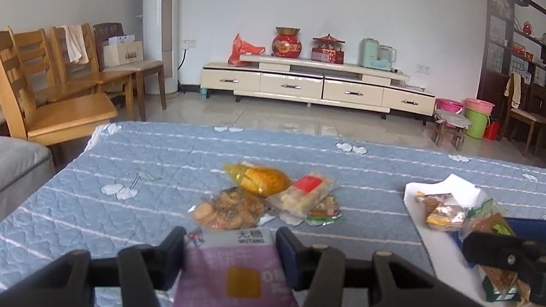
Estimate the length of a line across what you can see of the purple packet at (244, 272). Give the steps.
Real size ≈ 4.0 cm
Endpoints: (182, 271), (283, 273)
Size in pixels = √((283 − 182)² + (273 − 271)²) = 101 px
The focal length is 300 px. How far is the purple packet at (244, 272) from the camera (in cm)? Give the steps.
Distance = focal length × real size ÷ size in pixels = 300 × 4.0 ÷ 101 = 11.9 cm
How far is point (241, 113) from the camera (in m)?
2.423
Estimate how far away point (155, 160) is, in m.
0.490
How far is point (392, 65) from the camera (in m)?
2.397
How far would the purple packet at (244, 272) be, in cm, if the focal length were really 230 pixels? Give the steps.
Distance = focal length × real size ÷ size in pixels = 230 × 4.0 ÷ 101 = 9.1 cm
